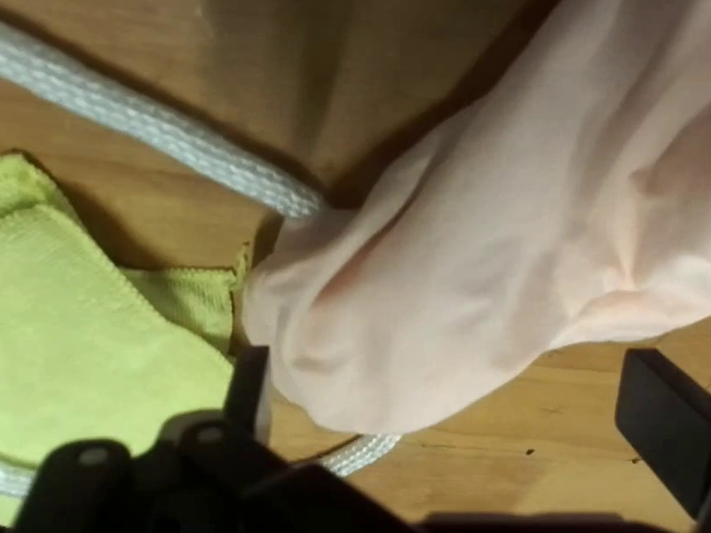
Out of point <617, 170> and point <164, 495>, closest to the camera is point <164, 495>.
Looking at point <649, 99> and the yellow cloth seen at <3, 310>, the camera sits closer to point <649, 99>.
Between point <176, 207> and point <575, 150>, the greater distance from the camera belongs to point <176, 207>.
From the lens, point <552, 285> is about 8.5 inches away.
Looking through the camera, point <89, 443> is about 4.2 inches away.
distance from the yellow cloth seen at <3, 310> to point <552, 285> is roughly 7.4 inches
